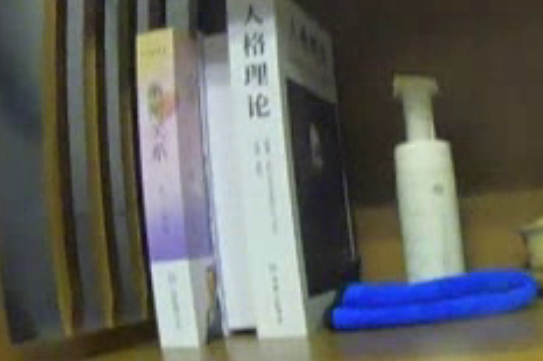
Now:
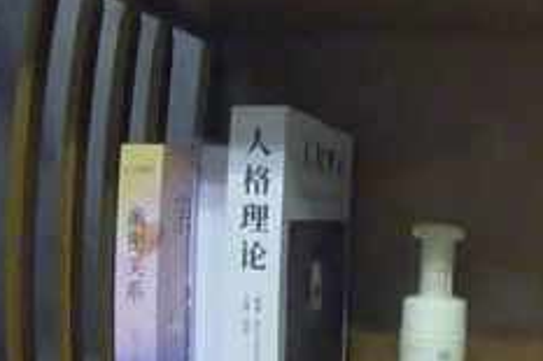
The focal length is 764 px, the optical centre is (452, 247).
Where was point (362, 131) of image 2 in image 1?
[337, 31]
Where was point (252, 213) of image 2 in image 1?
[254, 71]
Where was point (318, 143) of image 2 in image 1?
[301, 27]
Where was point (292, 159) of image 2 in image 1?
[282, 29]
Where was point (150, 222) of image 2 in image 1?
[167, 93]
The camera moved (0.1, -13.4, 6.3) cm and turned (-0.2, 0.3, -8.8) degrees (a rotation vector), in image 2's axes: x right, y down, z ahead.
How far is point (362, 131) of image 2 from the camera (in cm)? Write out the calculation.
Match in image 1: (337, 31)
Lens distortion: too large to triangulate
Depth ≈ 61.1 cm
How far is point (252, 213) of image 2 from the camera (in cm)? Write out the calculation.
Match in image 1: (254, 71)
Lens distortion: too large to triangulate
Depth ≈ 42.7 cm
